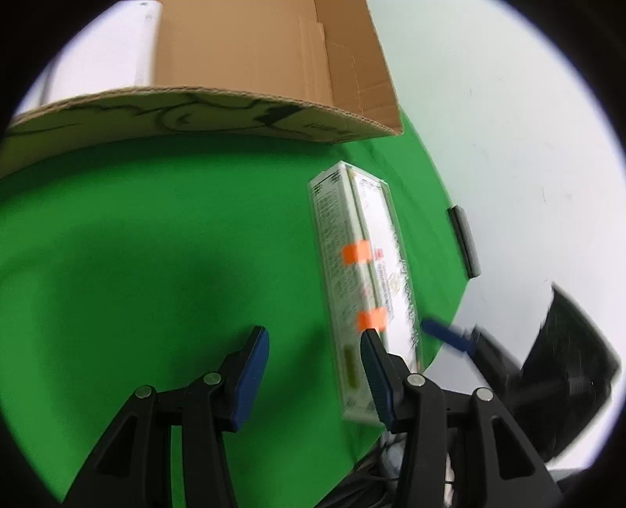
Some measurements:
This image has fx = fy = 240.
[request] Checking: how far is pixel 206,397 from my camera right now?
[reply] ~6.8 cm.
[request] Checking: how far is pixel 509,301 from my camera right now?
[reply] ~47.8 cm.
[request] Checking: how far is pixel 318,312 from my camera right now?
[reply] ~15.9 cm.
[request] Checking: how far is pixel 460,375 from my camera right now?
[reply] ~57.2 cm.
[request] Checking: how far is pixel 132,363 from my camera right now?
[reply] ~7.7 cm.
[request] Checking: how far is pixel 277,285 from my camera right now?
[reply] ~14.1 cm.
